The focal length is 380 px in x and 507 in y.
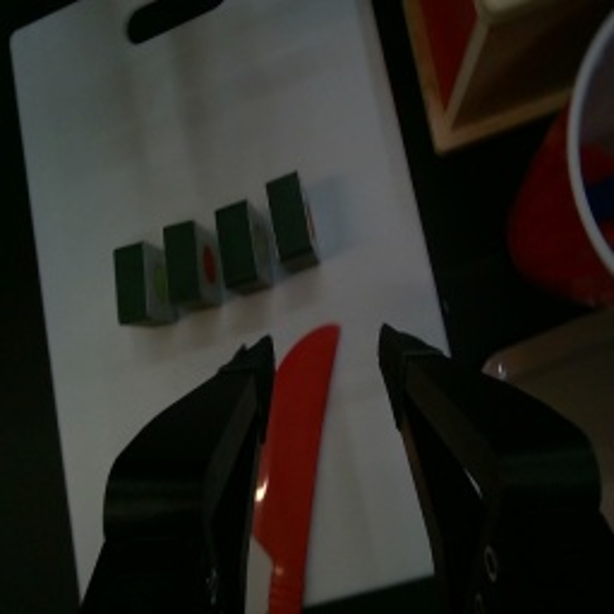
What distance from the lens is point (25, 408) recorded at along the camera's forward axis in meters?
0.263

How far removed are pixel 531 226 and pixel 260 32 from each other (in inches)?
7.75

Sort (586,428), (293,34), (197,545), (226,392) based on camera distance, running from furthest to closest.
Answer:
(293,34), (586,428), (226,392), (197,545)

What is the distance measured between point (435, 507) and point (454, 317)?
0.465 feet

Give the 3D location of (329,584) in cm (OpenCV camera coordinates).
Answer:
(1.3, 12.6, 22.8)

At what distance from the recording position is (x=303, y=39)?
0.253 metres

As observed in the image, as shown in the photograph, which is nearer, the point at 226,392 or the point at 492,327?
the point at 226,392

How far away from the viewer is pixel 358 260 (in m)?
0.238

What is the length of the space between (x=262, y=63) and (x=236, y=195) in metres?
0.071

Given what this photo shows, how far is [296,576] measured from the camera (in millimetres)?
229

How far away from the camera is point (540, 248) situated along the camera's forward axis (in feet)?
0.581

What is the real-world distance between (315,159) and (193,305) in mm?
105

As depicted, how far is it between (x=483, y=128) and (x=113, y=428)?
0.282 metres

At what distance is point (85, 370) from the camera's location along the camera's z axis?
258mm

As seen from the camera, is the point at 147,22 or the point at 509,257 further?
the point at 147,22

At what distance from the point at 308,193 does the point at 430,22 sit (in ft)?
0.354

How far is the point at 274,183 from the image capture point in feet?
0.709

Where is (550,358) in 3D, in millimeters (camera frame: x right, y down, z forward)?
(140, 22, 216)

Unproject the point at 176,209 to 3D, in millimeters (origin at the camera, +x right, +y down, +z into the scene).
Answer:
(-91, -50, 256)

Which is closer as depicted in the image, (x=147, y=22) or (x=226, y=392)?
(x=226, y=392)

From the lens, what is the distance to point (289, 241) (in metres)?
0.213

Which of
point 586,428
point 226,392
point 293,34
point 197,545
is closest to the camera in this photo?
point 197,545

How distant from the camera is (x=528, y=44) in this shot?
7.05 inches
